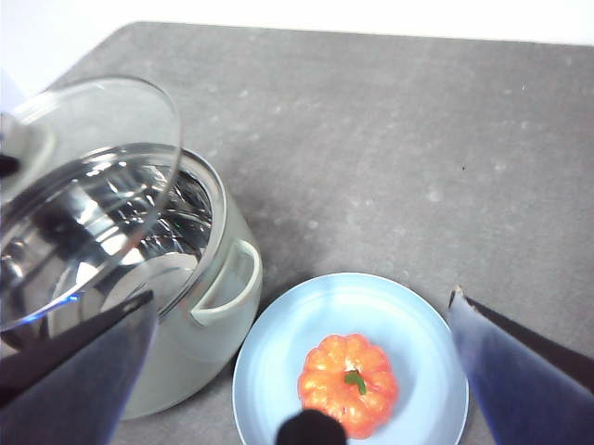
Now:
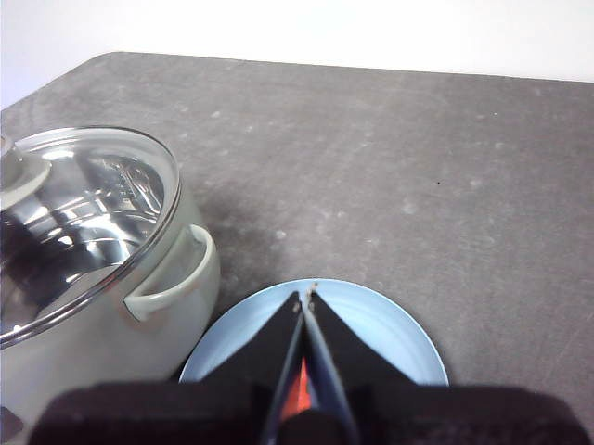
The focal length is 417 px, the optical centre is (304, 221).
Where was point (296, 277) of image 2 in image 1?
[330, 268]
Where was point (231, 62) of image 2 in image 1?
[254, 31]
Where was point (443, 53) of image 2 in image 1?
[471, 18]
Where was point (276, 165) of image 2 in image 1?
[305, 150]
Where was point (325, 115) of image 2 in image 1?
[351, 92]
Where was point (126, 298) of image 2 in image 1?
[193, 311]
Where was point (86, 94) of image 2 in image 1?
[116, 72]
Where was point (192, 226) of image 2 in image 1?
[240, 241]
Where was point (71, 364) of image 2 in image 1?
[152, 364]
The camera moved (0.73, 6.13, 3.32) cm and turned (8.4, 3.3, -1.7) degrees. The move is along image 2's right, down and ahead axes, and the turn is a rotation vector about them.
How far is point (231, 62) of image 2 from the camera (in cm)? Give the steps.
Same point in image 1: (254, 31)
Lens distortion: small
Corrected for the turn = (254, 31) rotated by (-8.4, -3.3, 1.7) degrees = (237, 98)
Shift in y = 98 − 62 = 36 px
Pixels from centre = 98 − 221 = -123 px
Depth = (focal length × move down − pixels from centre × move ahead) ÷ shift = (417 × 6.13 − (-123) × 3.32) ÷ 36 = (2556.21 − (-408.36)) ÷ 36 = 2964.57 ÷ 36 = 82.3 cm
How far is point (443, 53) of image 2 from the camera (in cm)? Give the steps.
Same point in image 1: (471, 18)
Lens distortion: small
Corrected for the turn = (471, 18) rotated by (-8.4, -3.3, 1.7) degrees = (440, 97)
Shift in y = 97 − 53 = 44 px
Pixels from centre = 97 − 221 = -124 px
Depth = (focal length × move down − pixels from centre × move ahead) ÷ shift = (417 × 6.13 − (-124) × 3.32) ÷ 44 = (2556.21 − (-411.68)) ÷ 44 = 2967.89 ÷ 44 = 67.5 cm
